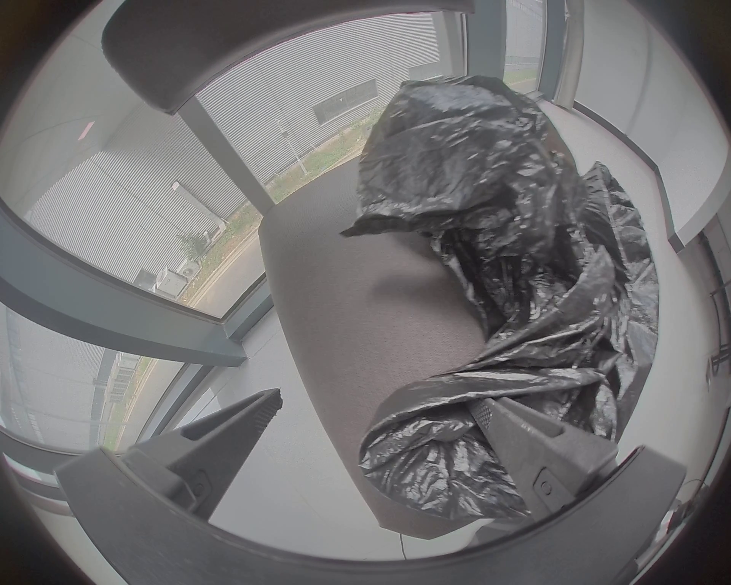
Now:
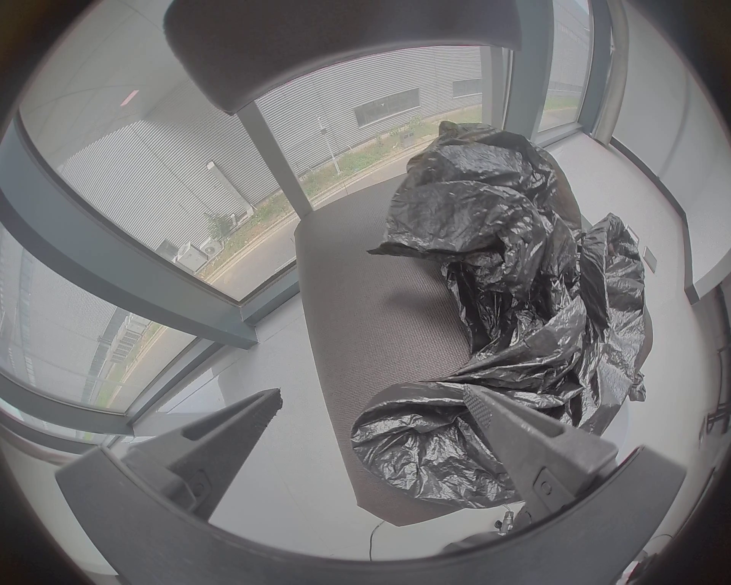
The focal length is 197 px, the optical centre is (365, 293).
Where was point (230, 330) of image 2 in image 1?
[218, 352]
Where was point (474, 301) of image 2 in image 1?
[478, 275]
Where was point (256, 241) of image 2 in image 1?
[231, 255]
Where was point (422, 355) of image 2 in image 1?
[423, 347]
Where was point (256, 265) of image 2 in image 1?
[235, 281]
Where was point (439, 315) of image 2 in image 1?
[436, 297]
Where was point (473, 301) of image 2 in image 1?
[477, 274]
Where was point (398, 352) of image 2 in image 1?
[394, 347]
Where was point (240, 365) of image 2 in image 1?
[236, 387]
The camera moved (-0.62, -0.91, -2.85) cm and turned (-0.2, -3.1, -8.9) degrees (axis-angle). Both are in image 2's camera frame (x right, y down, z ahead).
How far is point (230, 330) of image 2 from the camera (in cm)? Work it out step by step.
Same point in image 1: (218, 352)
Lens distortion: too large to triangulate
Estimated depth ≈ 57.5 cm
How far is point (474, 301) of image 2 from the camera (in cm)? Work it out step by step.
Same point in image 1: (478, 275)
Lens distortion: too large to triangulate
Estimated depth ≈ 14.9 cm
